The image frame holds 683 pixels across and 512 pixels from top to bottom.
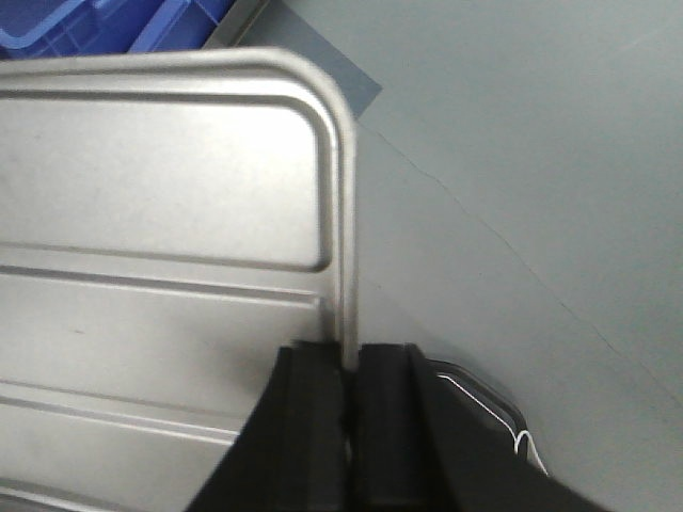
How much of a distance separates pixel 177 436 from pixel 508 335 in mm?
876

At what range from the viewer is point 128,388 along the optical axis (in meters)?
0.134

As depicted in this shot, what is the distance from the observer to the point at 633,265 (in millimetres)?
904

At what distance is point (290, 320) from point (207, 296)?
19 mm

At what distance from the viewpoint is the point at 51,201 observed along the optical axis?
111mm

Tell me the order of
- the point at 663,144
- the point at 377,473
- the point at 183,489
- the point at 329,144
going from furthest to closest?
the point at 663,144 → the point at 183,489 → the point at 329,144 → the point at 377,473

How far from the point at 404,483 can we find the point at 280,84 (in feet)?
0.241

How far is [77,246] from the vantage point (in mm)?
117

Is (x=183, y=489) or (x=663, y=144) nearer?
(x=183, y=489)

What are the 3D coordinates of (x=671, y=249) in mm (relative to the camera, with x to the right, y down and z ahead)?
(572, 15, 908)

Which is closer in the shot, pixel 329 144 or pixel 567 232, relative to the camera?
pixel 329 144

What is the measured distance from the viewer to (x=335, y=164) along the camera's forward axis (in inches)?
4.24

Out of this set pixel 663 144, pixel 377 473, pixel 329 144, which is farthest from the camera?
pixel 663 144

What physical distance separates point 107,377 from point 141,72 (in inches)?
2.98

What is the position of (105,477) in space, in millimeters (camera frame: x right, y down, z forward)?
(-69, 70, 156)

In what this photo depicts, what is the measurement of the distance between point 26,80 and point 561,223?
36.08 inches

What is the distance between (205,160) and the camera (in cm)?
11.3

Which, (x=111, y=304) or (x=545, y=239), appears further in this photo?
(x=545, y=239)

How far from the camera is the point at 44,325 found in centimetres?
13.1

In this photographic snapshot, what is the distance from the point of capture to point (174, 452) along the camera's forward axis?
14.3 cm

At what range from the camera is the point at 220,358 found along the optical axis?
122 millimetres

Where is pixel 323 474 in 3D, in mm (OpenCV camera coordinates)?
(-2, 32, 73)
